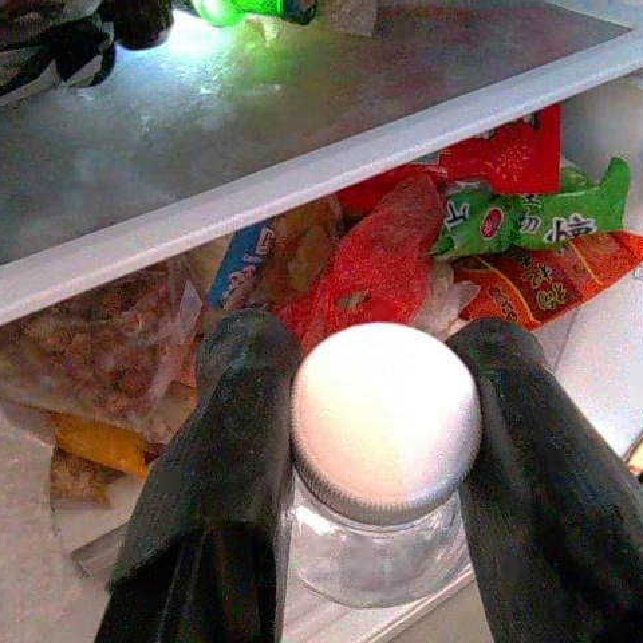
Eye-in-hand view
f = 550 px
Determine whether the white lid seen at [387, 418] is wider than 1 centimeter. Answer in JSON.
Answer: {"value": true}
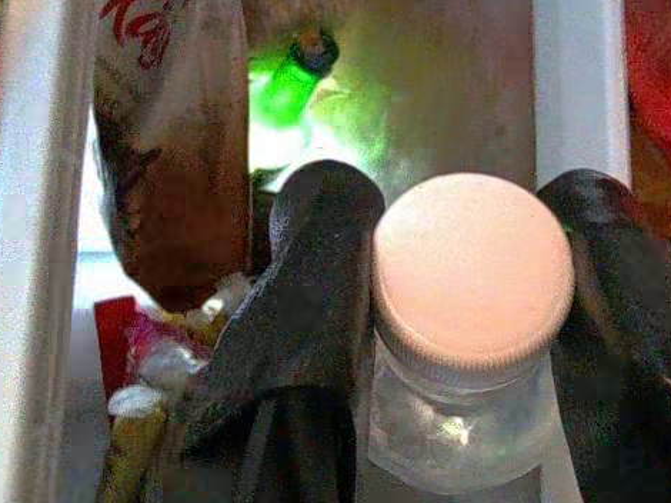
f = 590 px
Determine whether the pale round cap is wider than 1 centimeter. Answer in JSON.
Answer: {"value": true}
